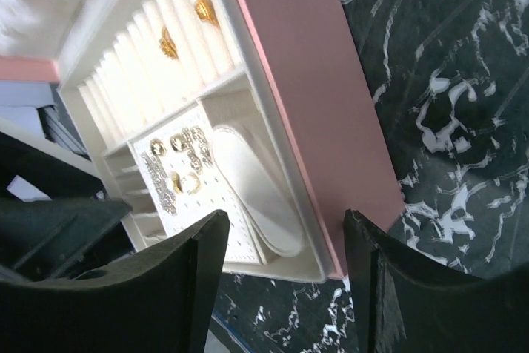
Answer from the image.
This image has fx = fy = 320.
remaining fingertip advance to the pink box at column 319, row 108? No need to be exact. 4 cm
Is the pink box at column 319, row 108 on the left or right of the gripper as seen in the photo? right
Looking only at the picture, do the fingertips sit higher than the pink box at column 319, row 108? no
